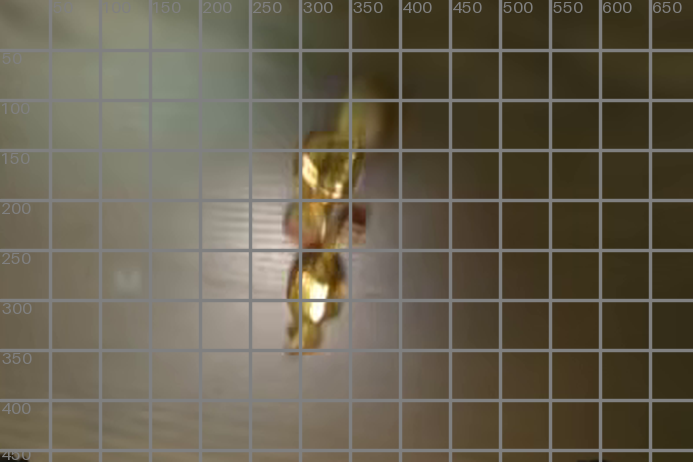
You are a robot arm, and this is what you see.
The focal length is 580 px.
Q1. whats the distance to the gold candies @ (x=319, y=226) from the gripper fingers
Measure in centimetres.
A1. Close to 13.1 centimetres.

